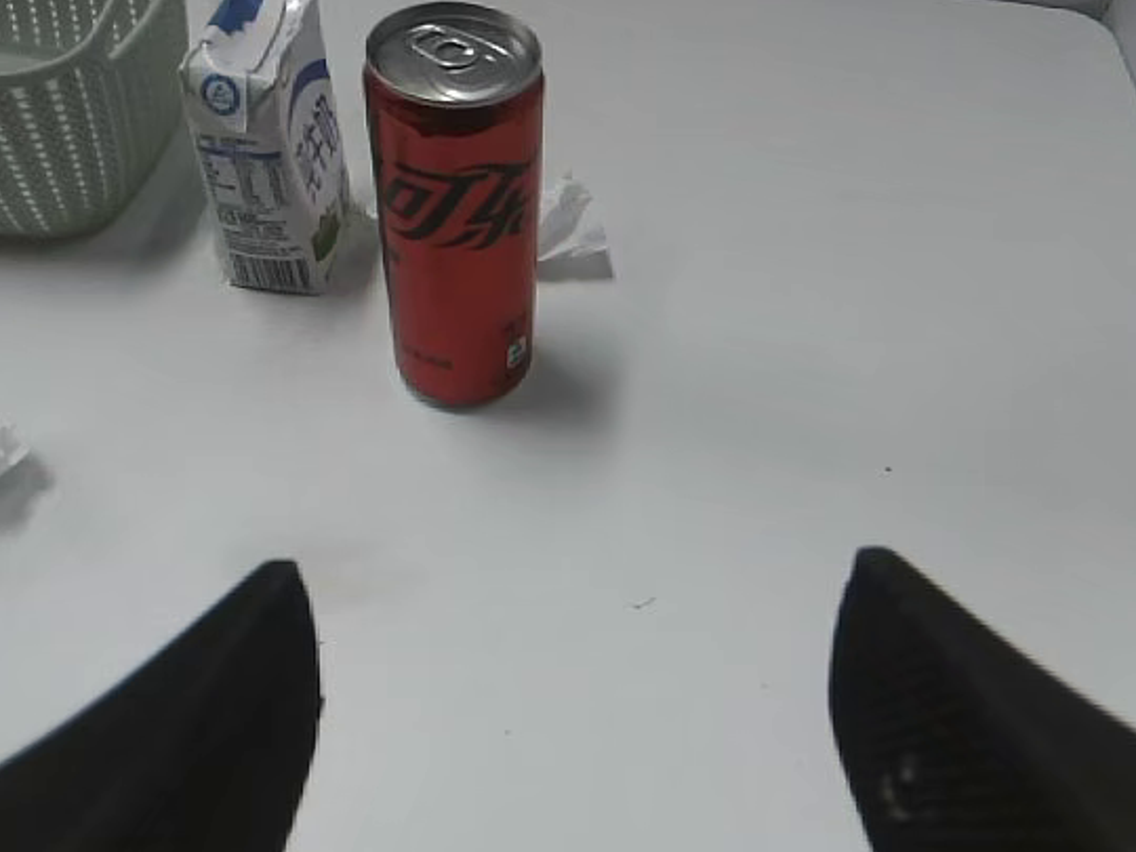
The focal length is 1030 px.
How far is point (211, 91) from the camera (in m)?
0.363
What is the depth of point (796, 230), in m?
0.492
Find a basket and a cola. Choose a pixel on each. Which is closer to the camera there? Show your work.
Basket: pixel (32, 89), depth ≈ 36.8 cm
Cola: pixel (459, 205), depth ≈ 32.8 cm
Comparison: 32.8 < 36.8
Closer: cola
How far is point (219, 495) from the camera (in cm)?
37.5
